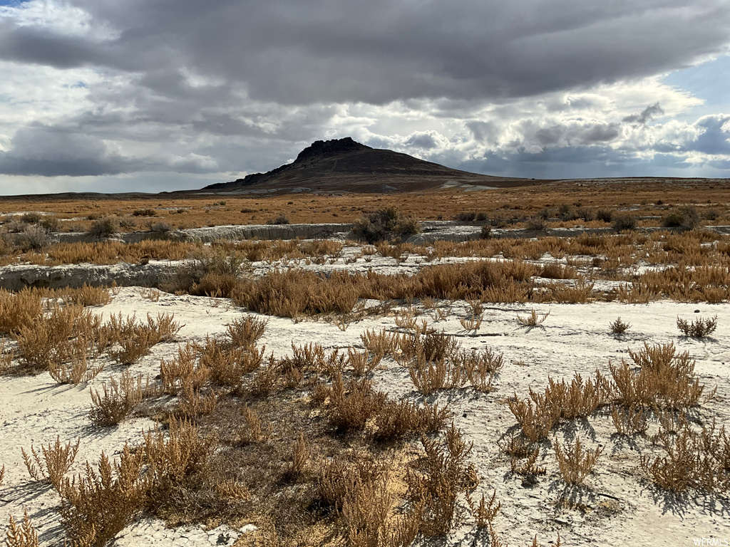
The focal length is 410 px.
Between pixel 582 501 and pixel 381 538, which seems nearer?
pixel 381 538

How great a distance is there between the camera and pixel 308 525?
8.82 ft

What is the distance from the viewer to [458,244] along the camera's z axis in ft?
59.5

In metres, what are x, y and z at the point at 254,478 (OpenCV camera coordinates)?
(-0.83, 1.55, 3.12)

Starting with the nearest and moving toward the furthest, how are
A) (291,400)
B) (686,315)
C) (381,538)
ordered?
1. (381,538)
2. (291,400)
3. (686,315)

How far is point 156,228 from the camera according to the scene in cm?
2209

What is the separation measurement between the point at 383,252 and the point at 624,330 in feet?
34.1

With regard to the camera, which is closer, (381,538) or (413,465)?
(381,538)

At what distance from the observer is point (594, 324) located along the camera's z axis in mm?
6734

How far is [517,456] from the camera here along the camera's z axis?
334 cm

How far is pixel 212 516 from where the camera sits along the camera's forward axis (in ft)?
9.18

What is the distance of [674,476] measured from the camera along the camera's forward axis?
285cm

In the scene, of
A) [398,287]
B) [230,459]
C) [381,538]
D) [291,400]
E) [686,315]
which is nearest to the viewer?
[381,538]

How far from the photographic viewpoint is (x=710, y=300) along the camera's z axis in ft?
26.1

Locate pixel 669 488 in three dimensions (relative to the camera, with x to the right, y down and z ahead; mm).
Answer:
(2085, 1474, 2840)

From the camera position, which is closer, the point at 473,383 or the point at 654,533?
the point at 654,533

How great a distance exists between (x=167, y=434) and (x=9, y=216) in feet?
115

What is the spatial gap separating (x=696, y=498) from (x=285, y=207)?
44723 millimetres

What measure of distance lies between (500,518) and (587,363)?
10.3ft

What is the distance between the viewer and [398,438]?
3.68m

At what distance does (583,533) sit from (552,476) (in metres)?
0.55

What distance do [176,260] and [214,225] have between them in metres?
12.1

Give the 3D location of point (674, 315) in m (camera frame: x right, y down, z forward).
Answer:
(5.30, 0.73, 7.09)
